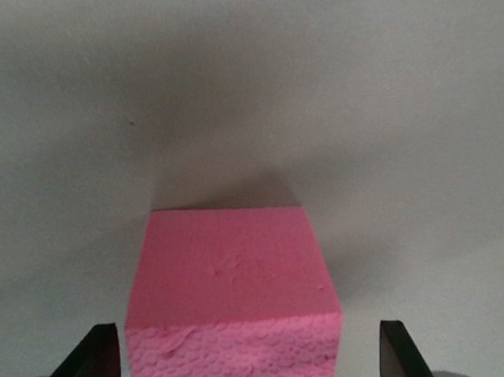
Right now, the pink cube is 2.1 inches from the gripper tips.
